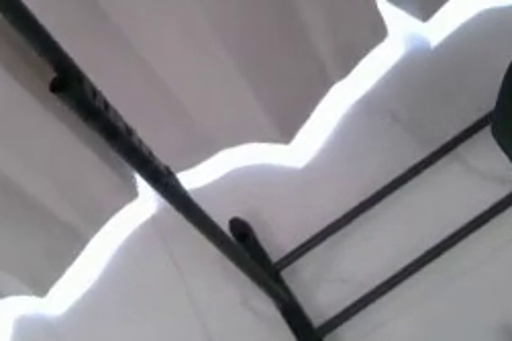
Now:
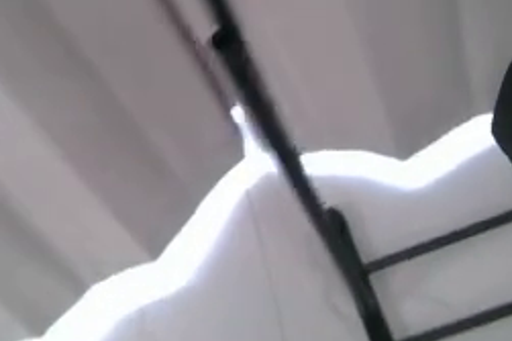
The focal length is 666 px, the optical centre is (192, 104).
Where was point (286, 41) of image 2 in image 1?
[151, 70]
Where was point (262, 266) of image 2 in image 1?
[181, 290]
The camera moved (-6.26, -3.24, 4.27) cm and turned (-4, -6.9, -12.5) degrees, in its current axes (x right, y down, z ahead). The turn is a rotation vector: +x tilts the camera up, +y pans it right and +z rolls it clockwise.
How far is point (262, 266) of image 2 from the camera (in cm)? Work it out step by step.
In image 1: (181, 290)
Lens distortion: small
With the camera's turn undone = (181, 290) rotated by (4, 6.9, 12.5) degrees = (226, 243)
Disparity in x = 226 - 262 = -36 px
Pixels from centre = 226 - 192 = 34 px
Depth = (focal length * move right - pixels from centre * move ahead) / disparity = (666 * (-6.26) - 34 * 4.27) / (-36) = (-4169.16 - 145.18) / (-36) = -4314.34 / (-36) = 119.8 cm
